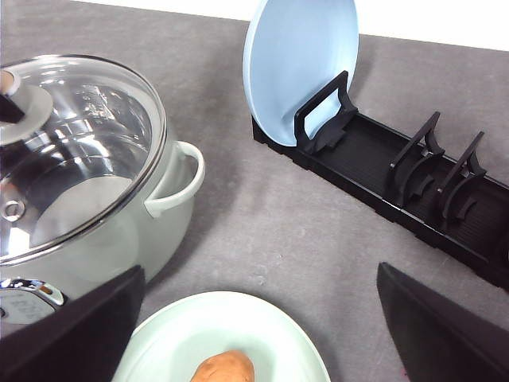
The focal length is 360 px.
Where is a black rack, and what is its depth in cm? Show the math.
Pixel: (472, 203)
Opposite edges: (376, 212), (436, 112)
Size in pixels = √((436 − 376)² + (212 − 112)²) = 117 px
Real size ≈ 13.0 cm
Depth = focal length × real size ÷ size in pixels = 360 × 13.0 ÷ 117 = 40.0 cm
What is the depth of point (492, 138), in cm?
48.4
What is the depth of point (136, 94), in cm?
36.8
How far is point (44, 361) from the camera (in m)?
0.074
